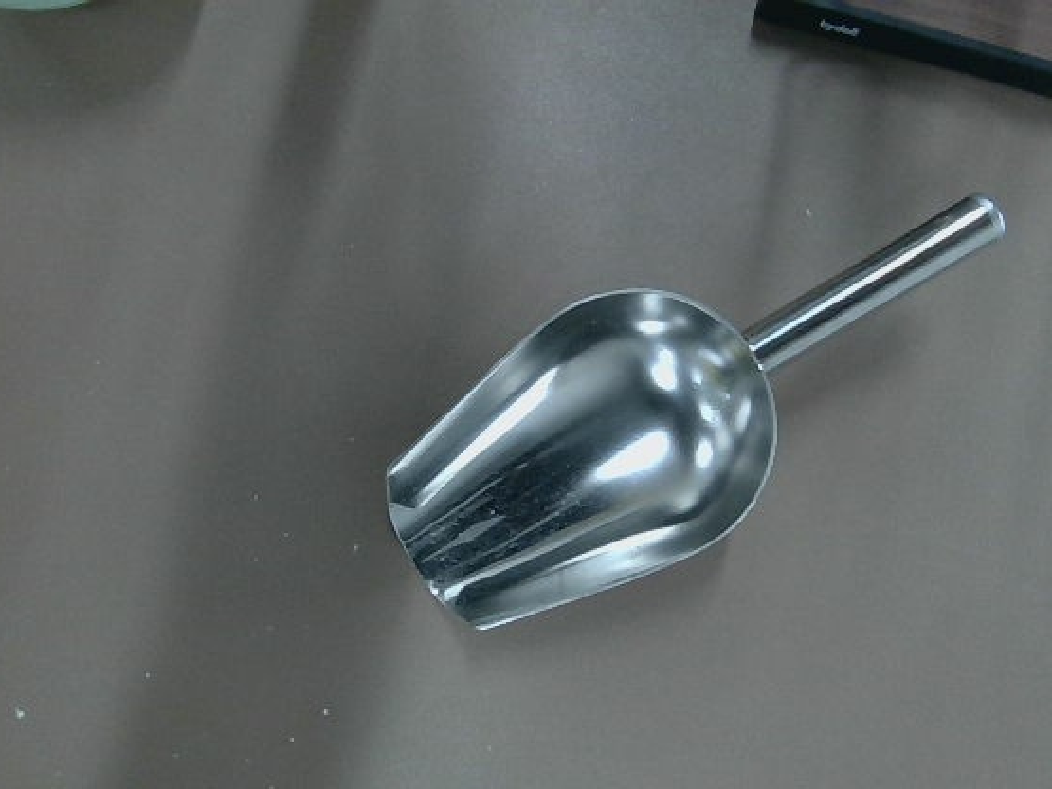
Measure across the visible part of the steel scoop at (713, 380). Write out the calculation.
Actual size ≈ 23.5 cm
Endpoints: (414, 560), (996, 211)
Apparent size = √((996 − 414)² + (560 − 211)²) = 679 px
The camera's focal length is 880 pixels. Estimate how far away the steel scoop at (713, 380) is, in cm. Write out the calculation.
Depth = focal length × actual size / apparent size = 880 × 23.5 / 679 = 30.5 cm
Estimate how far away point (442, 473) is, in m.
0.325
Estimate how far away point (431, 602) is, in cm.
34.0
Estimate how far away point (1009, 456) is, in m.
0.345
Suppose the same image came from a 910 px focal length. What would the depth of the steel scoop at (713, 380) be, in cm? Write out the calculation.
Depth = focal length × actual size / apparent size = 910 × 23.5 / 679 = 31.5 cm
